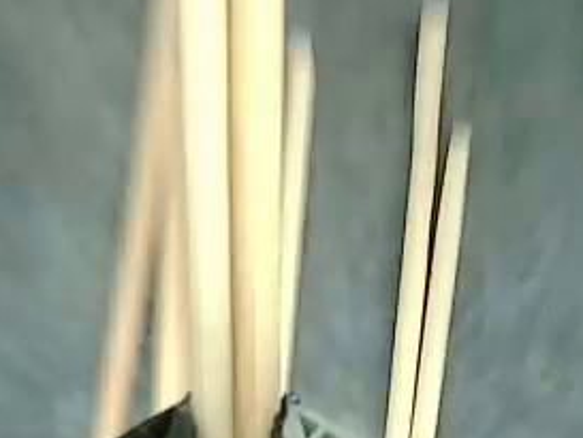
- For this image, is the surface at <511, 424> less than 0.09 m away from the camera? Yes or no?
- No
- need distance the surface at <176, 377> to the surface at <511, 424>
Give it in m. A rough figure will do.
- Just about 0.08 m.
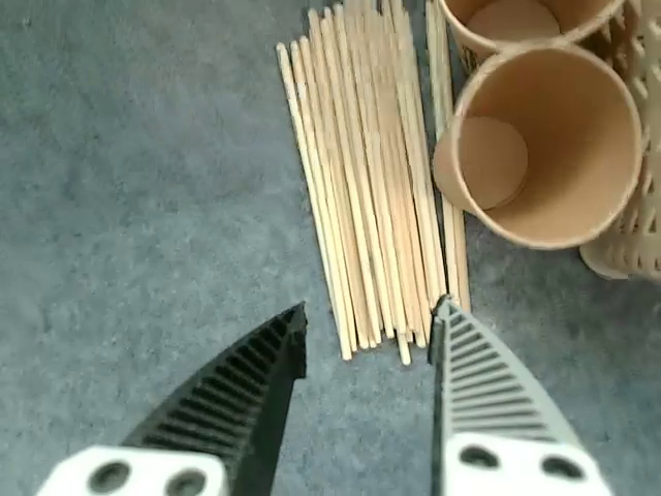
- For this image, is the basket at <635, 233> less than 0.1 m away from the camera? Yes or no?
- No
- need distance the basket at <635, 233> to the surface at <95, 198>
Give it in m. A rough figure will do.
- Just about 0.31 m.
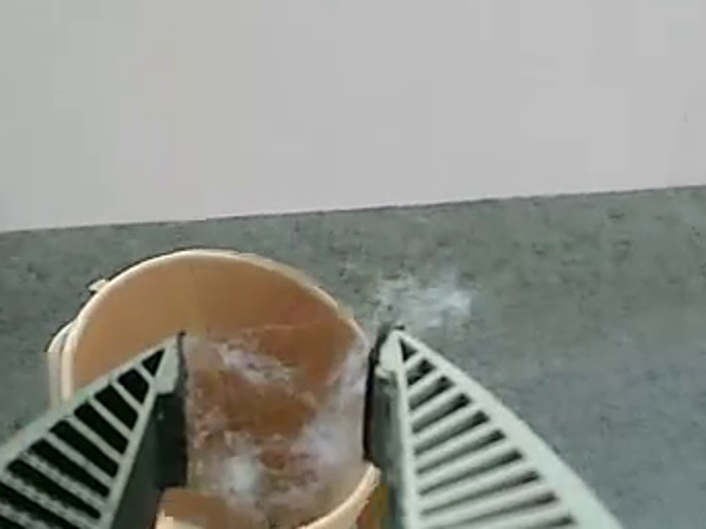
- For this image, is the surface at <66, 134> less than 0.6 m away from the camera? Yes or no?
- Yes
- need distance the surface at <591, 400> to the surface at <161, 40>
Give it in m. A rough figure will do.
- Just about 0.26 m.
